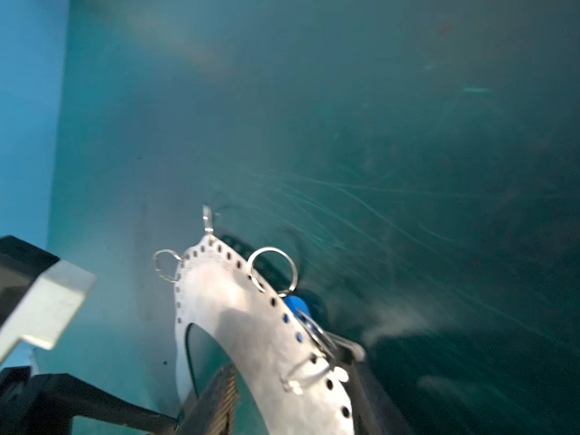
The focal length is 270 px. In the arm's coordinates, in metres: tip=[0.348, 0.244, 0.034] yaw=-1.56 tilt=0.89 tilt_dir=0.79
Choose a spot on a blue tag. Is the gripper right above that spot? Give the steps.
Blue tag: pixel (295, 303)
Going straight down, the gripper lands at: (316, 361)
Gap right in the image ≈ -0.012 m
Gap up in the image ≈ 0.020 m
Image right, in the arm's axes = (cos(yaw), sin(yaw)) = (cos(-1.56), sin(-1.56)) = (0.011, -1.000)
Image up, in the arm's axes = (-sin(yaw), cos(yaw)) = (1.000, 0.011)
Move = gap right × image right + gap up × image up = -0.012 × (0.011, -1.000) + 0.020 × (1.000, 0.011) = (0.020, 0.012) m
Target = tip + move = (0.348, 0.244) + (0.020, 0.012) = (0.368, 0.256) m
Length of the move = √(0.020² + 0.012²) = 0.023 m
Lined up (within 0.02 m)? 0.023 ≥ 0.02, so no
